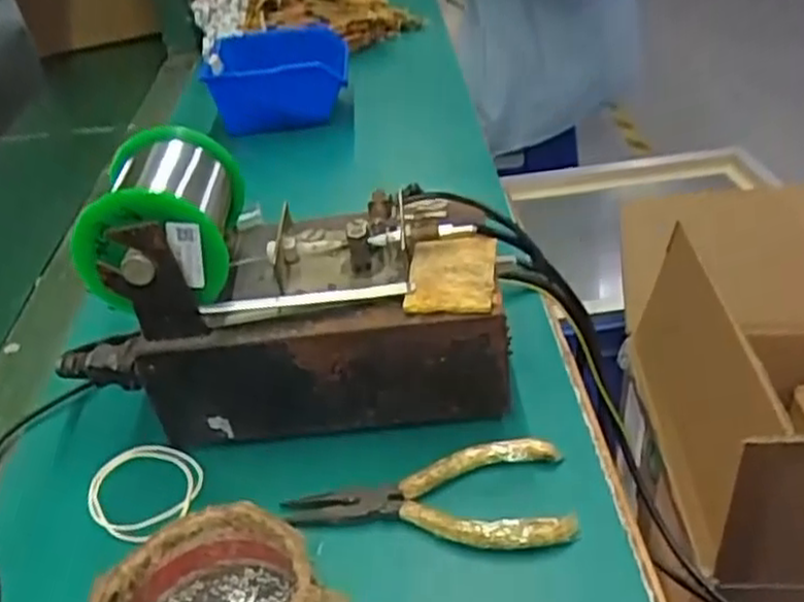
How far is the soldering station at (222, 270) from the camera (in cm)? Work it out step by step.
Opposite edges: (71, 253), (511, 389)
Real size across the line of sight ~ 24.3 cm
Size in pixels = sqrt((511 - 71)**2 + (389 - 253)**2) = 461 px
Focal length ~ 780 px
Distance from the camera = focal length * real size / size in pixels = 780 * 24.3 / 461 = 41.1 cm
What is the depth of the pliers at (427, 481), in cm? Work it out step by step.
Opposite edges: (299, 498), (558, 460)
Real size across the line of sight ~ 12.1 cm
Size in pixels = sqrt((558 - 299)**2 + (498 - 460)**2) = 262 px
Distance from the camera = focal length * real size / size in pixels = 780 * 12.1 / 262 = 36.0 cm
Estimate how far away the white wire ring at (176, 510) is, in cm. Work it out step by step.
Opposite edges: (87, 491), (201, 491)
Real size across the line of sight ~ 5.7 cm
Size in pixels = 201 - 87 = 114 px
Distance from the camera = focal length * real size / size in pixels = 780 * 5.7 / 114 = 39.0 cm
